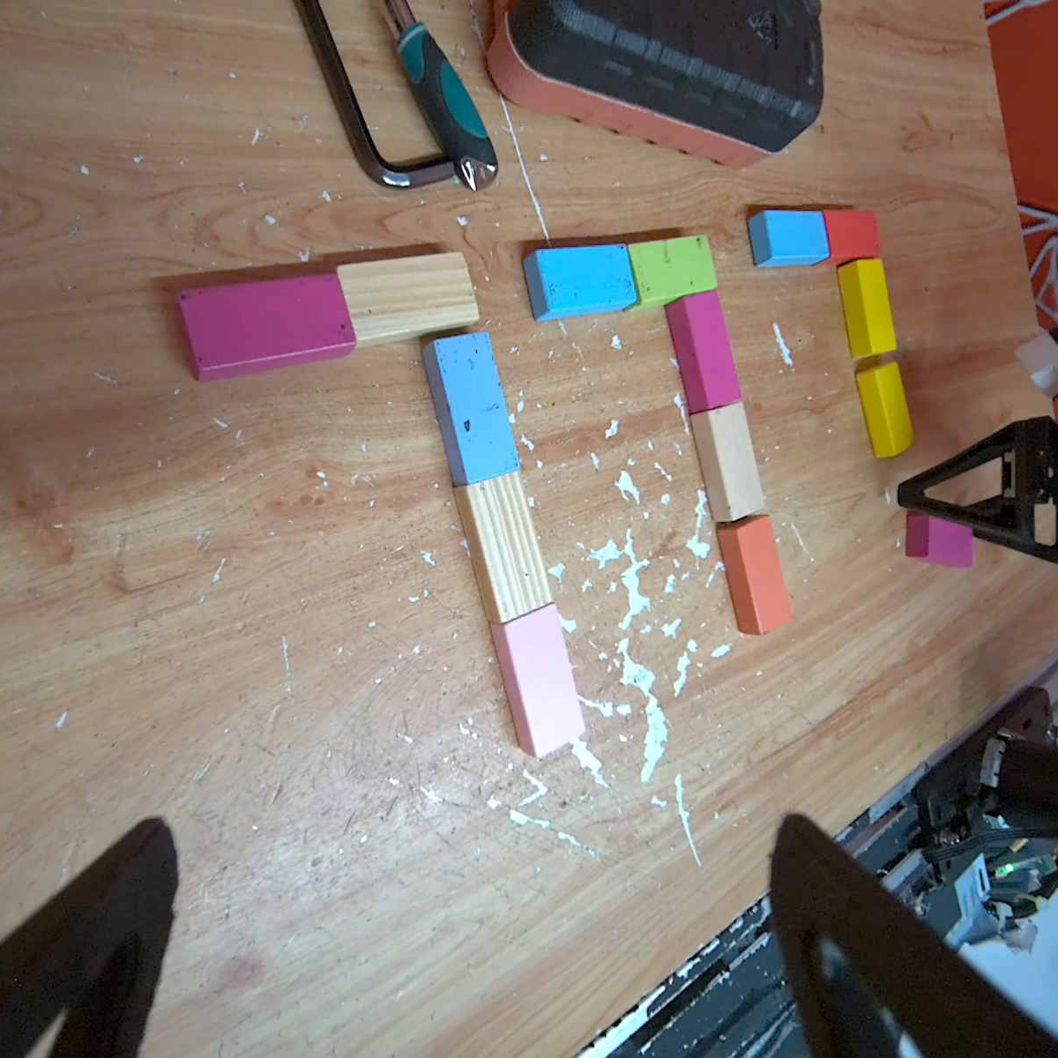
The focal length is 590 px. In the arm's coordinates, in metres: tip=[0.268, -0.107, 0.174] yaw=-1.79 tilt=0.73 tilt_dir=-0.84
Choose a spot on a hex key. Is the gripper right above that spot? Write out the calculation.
Hex key: at (350, 111)
Where the gripper would land: (292, 689)
Error right in the image ≈ 0.016 m
Error up in the image ≈ 0.227 m
Image right, in the arm's axes = (cos(yaw), sin(yaw)) = (cos(-1.79), sin(-1.79)) = (-0.217, -0.976)
Image up, in the arm's axes = (-sin(yaw), cos(yaw)) = (0.976, -0.217)
Move = error right × image right + error up × image up = 0.016 × (-0.217, -0.976) + 0.227 × (0.976, -0.217) = (0.218, -0.065) m
Goal = tip + move = (0.268, -0.107) + (0.218, -0.065) = (0.486, -0.172) m
Length of the move = √(0.218² + (-0.065)²) = 0.227 m
Lined up (within 0.02 m)? 0.227 ≥ 0.02, so no
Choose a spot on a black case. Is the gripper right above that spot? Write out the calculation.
Black case: at (651, 64)
Where the gripper would land: (292, 689)
Error right in the image ≈ 0.146 m
Error up in the image ≈ 0.262 m
Image right, in the arm's axes = (cos(yaw), sin(yaw)) = (cos(-1.79), sin(-1.79)) = (-0.217, -0.976)
Image up, in the arm's axes = (-sin(yaw), cos(yaw)) = (0.976, -0.217)
Move = error right × image right + error up × image up = 0.146 × (-0.217, -0.976) + 0.262 × (0.976, -0.217) = (0.224, -0.199) m
Goal = tip + move = (0.268, -0.107) + (0.224, -0.199) = (0.492, -0.306) m
Length of the move = √(0.224² + (-0.199)²) = 0.300 m
Lined up (within 0.02 m)? 0.300 ≥ 0.02, so no
